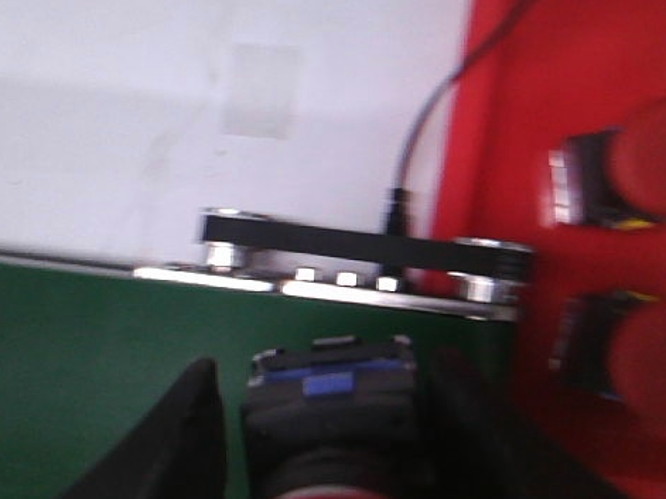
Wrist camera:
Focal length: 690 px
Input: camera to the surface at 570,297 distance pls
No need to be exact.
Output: The surface at 570,297 sits 29 centimeters from the camera.
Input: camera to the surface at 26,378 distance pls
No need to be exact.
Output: The surface at 26,378 sits 23 centimeters from the camera.
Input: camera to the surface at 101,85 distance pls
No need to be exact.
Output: The surface at 101,85 sits 30 centimeters from the camera.
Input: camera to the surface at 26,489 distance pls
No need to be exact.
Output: The surface at 26,489 sits 23 centimeters from the camera.
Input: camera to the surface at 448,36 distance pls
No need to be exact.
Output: The surface at 448,36 sits 30 centimeters from the camera.
